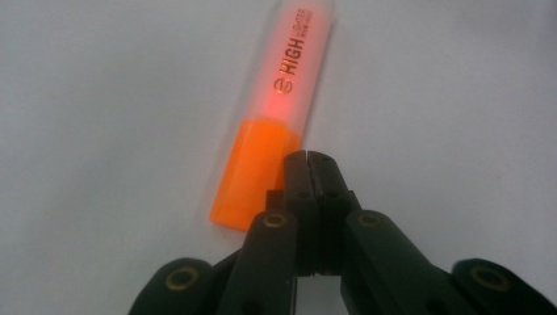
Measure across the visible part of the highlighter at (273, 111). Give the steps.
Actual size ≈ 2.5 cm
Endpoints: (249, 103), (305, 122)
Apparent size = √((305 - 249)² + (122 - 103)²) = 59 px
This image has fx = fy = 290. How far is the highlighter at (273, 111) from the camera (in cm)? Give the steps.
Depth = focal length · actual size / apparent size = 290 · 2.5 / 59 = 12.3 cm
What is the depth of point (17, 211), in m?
0.100
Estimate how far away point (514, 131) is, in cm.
13.2
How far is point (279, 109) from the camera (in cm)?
11.3
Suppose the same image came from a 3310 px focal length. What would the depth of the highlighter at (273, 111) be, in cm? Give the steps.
Depth = focal length · actual size / apparent size = 3310 · 2.5 / 59 = 140.3 cm
